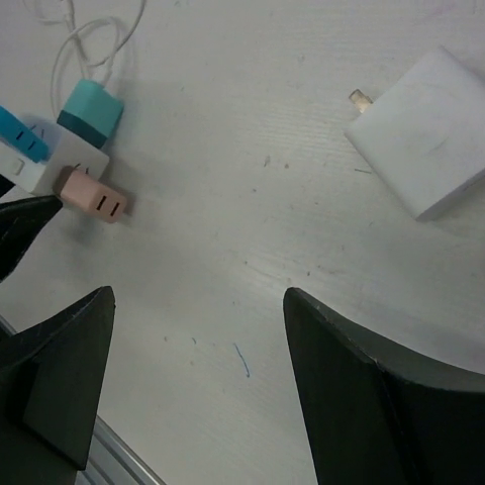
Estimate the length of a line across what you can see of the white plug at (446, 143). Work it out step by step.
Real size ≈ 5.5 cm
Edges: (397, 83), (478, 182)
Size in the image = √((478 − 397)² + (182 − 83)²) = 128 px
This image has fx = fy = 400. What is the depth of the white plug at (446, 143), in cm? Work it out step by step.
Distance = focal length × real size / size in the image = 400 × 5.5 / 128 = 17.2 cm
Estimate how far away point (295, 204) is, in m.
0.245
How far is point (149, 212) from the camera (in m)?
0.333
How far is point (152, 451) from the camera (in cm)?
33.3
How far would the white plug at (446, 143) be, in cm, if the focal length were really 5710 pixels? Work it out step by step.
Distance = focal length × real size / size in the image = 5710 × 5.5 / 128 = 245.4 cm
